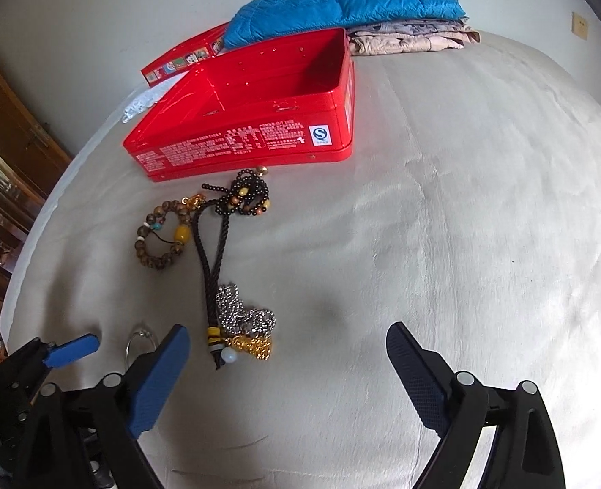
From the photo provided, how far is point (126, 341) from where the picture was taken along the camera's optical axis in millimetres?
178

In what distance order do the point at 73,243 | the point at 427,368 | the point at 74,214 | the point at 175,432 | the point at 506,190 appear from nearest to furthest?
the point at 427,368, the point at 175,432, the point at 506,190, the point at 73,243, the point at 74,214

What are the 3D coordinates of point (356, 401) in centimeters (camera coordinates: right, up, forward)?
(3.2, -8.7, 12.4)

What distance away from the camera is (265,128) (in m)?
0.199

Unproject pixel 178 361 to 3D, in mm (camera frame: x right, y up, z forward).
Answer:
(-50, -48, 90)

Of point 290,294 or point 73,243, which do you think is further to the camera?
point 73,243

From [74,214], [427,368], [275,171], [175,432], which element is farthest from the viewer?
[74,214]

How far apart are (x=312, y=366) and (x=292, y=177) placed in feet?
0.502

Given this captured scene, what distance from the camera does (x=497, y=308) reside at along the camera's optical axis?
0.412ft

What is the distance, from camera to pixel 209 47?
44.0 centimetres

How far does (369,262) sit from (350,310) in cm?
3.4

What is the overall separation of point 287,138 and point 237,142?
0.152 ft

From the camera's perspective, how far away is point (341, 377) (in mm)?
133

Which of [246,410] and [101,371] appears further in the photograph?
[101,371]

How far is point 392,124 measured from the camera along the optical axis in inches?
8.97

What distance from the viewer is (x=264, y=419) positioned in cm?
12.8

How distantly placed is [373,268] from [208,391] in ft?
0.445

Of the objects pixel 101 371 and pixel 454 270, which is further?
pixel 101 371

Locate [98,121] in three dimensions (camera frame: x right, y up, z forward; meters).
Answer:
(-0.993, 0.629, 0.890)

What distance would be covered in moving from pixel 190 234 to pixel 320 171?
0.127m

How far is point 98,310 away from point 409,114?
38.5cm

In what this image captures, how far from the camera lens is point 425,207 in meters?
0.174

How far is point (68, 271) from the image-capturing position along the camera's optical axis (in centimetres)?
25.8
